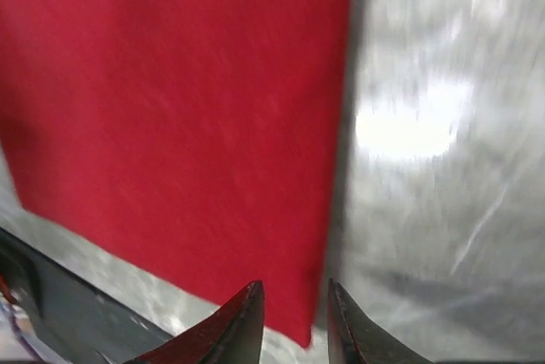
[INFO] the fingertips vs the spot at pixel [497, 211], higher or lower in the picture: Lower.
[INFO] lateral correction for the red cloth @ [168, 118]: Left.
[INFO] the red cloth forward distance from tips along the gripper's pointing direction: 8 cm.
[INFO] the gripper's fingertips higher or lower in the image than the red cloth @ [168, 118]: Lower.
